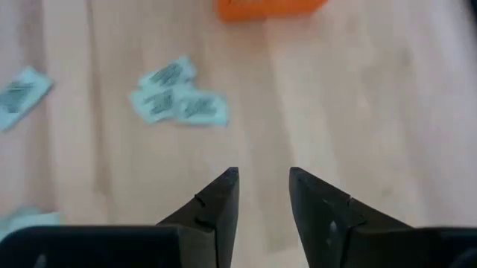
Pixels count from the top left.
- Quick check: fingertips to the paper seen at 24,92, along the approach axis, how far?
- The paper seen at 24,92 is 13 cm ahead.
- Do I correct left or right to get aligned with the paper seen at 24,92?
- Left, that's it.
